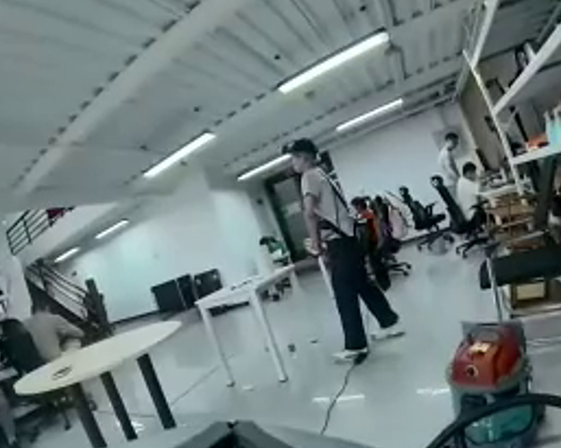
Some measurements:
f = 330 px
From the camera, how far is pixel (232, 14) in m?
2.32 m
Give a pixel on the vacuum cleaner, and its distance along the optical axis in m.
(494, 368), 1.00 m
